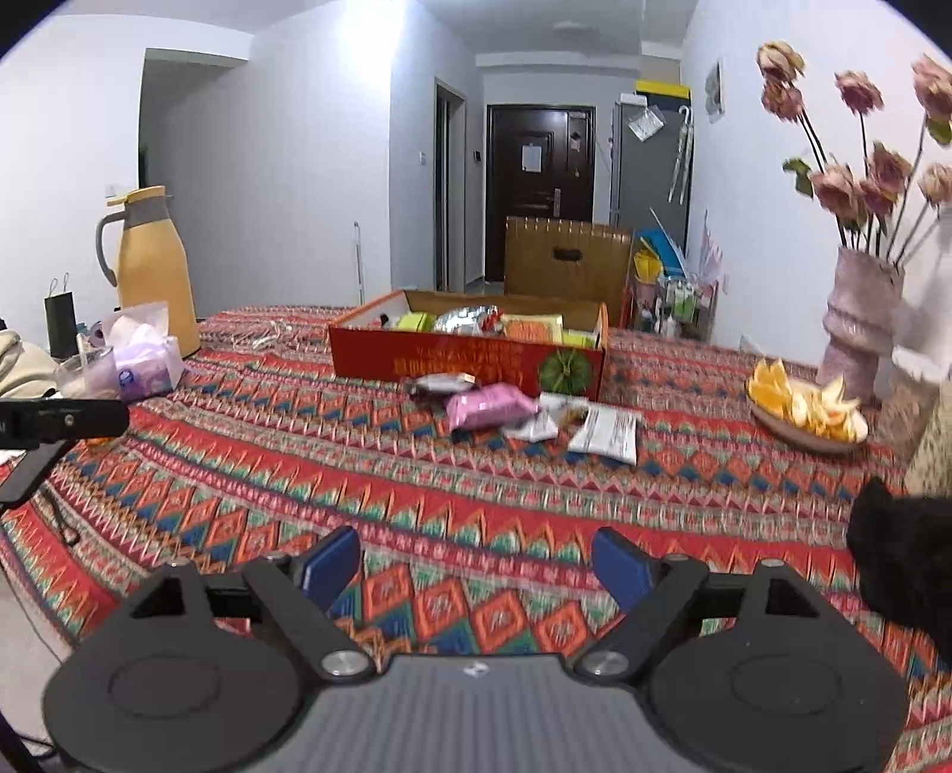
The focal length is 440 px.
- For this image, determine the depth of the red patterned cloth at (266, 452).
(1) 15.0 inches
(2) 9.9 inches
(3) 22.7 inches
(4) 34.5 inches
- (1)
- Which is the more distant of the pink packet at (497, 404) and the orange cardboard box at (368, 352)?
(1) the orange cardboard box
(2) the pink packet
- (1)
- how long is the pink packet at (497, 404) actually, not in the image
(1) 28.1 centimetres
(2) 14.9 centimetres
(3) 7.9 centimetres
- (3)
